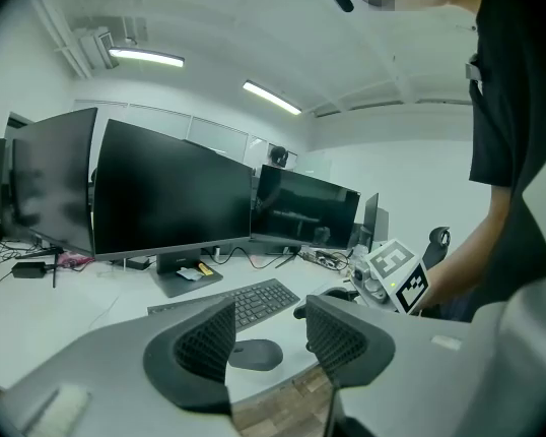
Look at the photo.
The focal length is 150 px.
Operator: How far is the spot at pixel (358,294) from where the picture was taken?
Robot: 7.9 inches
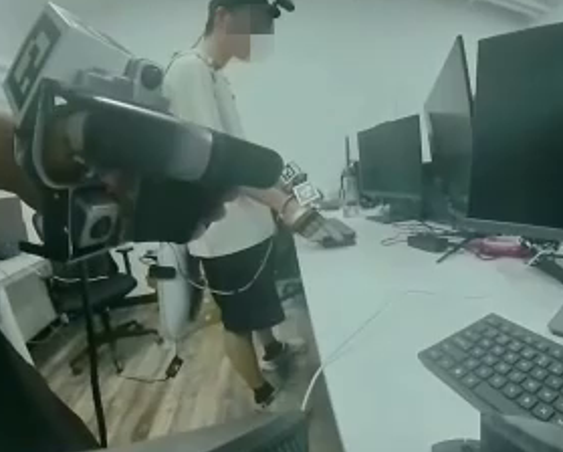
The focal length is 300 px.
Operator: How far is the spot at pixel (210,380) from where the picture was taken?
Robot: 62.6 inches
